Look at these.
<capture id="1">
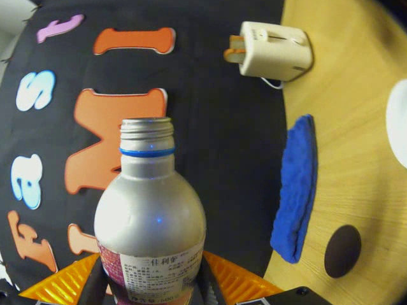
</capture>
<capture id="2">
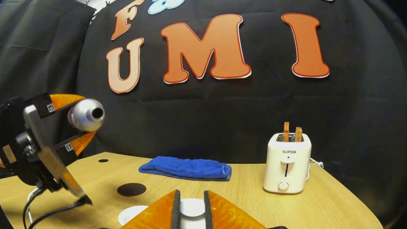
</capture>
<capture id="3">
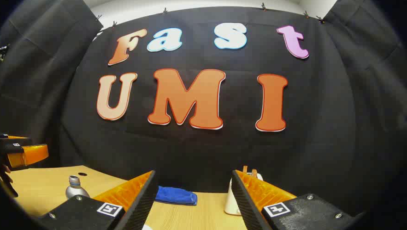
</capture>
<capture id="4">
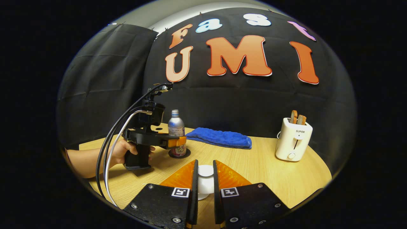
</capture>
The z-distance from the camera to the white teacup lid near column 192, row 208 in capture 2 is 112mm.
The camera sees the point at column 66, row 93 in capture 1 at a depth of 551mm.
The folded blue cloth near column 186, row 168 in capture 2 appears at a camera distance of 564mm.
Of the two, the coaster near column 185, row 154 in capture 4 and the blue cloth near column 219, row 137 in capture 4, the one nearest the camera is the coaster.
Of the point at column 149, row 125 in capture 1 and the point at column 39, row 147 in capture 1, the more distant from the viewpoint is the point at column 39, row 147 in capture 1.
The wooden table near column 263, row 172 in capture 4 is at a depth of 242mm.
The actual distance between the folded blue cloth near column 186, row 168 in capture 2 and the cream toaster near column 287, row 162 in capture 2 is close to 361mm.
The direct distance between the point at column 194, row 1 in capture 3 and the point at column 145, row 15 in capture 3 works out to 507mm.
